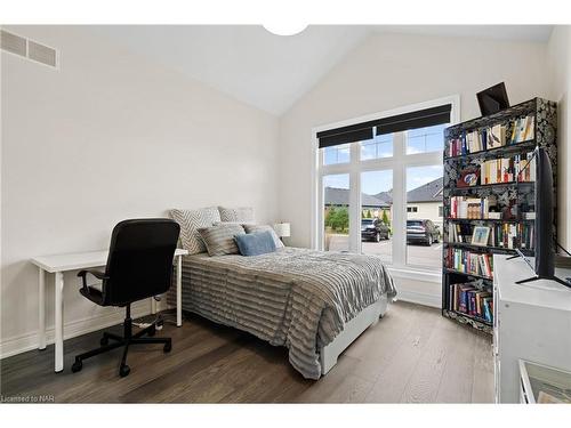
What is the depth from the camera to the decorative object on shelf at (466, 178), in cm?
275.0
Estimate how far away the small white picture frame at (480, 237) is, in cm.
261.2
